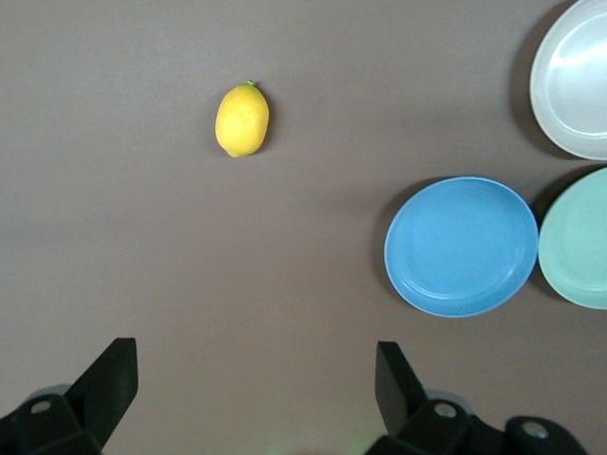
Question: How far should the jaws open to grab the lemon?
Answer: 61 mm

